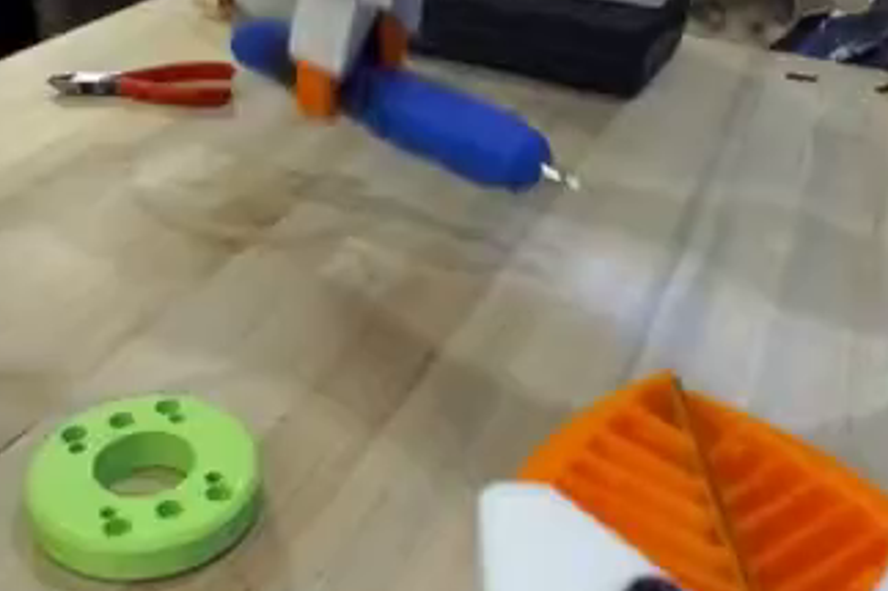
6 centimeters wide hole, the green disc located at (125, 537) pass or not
no
